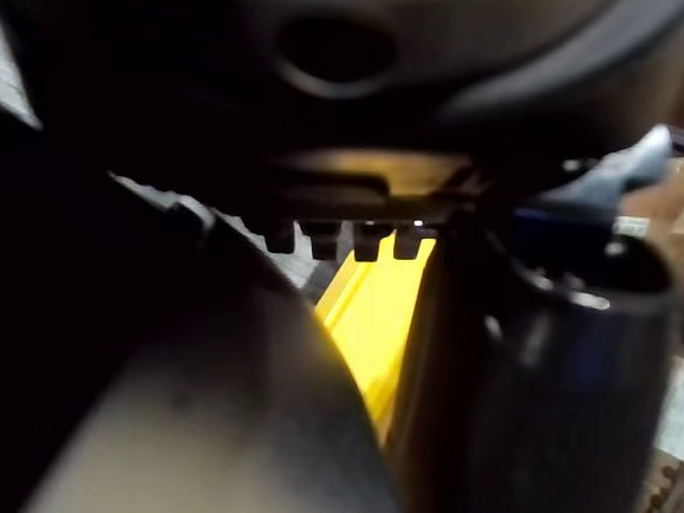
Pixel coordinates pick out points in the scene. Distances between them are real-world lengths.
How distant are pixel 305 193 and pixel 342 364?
4.1 cm

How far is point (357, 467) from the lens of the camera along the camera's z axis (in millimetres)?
69

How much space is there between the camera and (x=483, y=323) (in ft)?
0.181

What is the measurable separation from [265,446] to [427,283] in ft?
0.147

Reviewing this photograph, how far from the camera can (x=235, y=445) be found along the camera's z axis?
0.063 metres

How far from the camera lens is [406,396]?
7.3 centimetres

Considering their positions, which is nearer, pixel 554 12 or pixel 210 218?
pixel 554 12

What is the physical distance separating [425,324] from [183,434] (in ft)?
0.156

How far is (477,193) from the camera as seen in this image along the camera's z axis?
0.064 metres

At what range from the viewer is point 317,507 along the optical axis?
0.207ft

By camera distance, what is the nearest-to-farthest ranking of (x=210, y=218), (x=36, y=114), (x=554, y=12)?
(x=554, y=12)
(x=36, y=114)
(x=210, y=218)

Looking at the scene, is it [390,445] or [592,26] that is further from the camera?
[390,445]

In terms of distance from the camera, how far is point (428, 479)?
64 millimetres

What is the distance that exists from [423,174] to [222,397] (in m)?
0.054

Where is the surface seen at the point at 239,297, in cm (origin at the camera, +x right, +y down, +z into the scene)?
(-2.2, 0.9, 7.5)

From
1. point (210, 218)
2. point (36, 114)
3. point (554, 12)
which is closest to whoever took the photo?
point (554, 12)

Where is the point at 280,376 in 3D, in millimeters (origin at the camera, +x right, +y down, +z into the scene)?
(-12, 24, 69)

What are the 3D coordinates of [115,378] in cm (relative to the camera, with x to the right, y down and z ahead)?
(-4.0, 2.1, 6.2)

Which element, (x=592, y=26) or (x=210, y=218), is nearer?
(x=592, y=26)

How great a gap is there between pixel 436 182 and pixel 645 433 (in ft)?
0.162

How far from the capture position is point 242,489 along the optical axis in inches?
2.34

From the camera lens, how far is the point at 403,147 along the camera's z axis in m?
0.055

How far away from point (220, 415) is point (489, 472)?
47 millimetres
